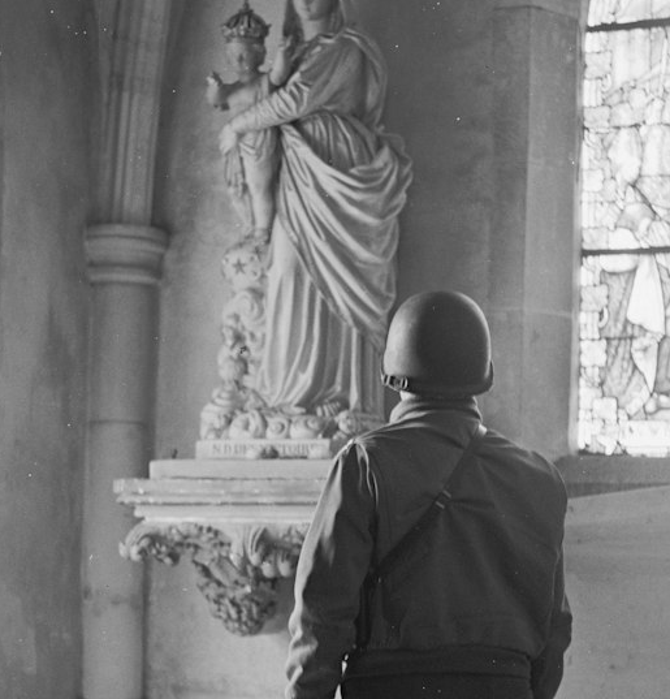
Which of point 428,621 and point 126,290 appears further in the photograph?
point 126,290

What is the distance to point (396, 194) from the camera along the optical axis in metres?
6.24

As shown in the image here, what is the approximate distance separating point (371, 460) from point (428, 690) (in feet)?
1.58

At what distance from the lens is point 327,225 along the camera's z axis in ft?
20.2

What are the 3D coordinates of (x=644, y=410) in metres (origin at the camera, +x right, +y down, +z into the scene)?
(1.13, 0.22, 6.55)

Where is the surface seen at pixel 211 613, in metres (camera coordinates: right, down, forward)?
(-0.46, 0.99, 6.68)

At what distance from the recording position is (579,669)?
5573 millimetres

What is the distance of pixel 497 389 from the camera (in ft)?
21.0

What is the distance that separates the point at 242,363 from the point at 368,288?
0.54 meters

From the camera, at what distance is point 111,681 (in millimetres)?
6666

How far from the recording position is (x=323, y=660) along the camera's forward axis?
11.6 ft

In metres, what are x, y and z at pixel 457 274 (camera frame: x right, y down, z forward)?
(0.44, -0.27, 6.49)

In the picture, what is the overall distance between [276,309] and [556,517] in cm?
254

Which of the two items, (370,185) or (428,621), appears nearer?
(428,621)

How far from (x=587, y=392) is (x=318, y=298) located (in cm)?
115

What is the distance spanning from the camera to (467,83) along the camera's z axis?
6.59 metres

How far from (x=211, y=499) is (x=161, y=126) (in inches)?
65.8

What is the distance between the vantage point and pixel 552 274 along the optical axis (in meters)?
6.56

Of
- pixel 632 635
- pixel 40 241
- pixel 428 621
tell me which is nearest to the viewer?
pixel 428 621

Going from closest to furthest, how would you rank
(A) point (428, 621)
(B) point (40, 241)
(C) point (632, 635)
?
(A) point (428, 621) → (C) point (632, 635) → (B) point (40, 241)

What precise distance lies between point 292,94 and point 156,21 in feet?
3.14

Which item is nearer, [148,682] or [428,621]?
[428,621]

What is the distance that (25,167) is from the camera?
6.44 m
